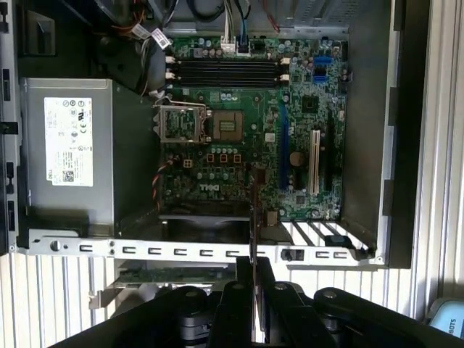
> What's the depth of the power supply in this frame? I need it in mm. Answer in JSON.
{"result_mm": 253}
> Measure the width of the power supply from the image. I need it in mm. Answer in JSON.
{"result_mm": 145}
> depth from camera for the motherboard
I need it in mm. Answer in JSON.
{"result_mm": 387}
> What's the 3D distance the motherboard at [239, 138] to the power supply at [69, 156]? I need it in mm. Answer in JSON.
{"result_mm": 207}
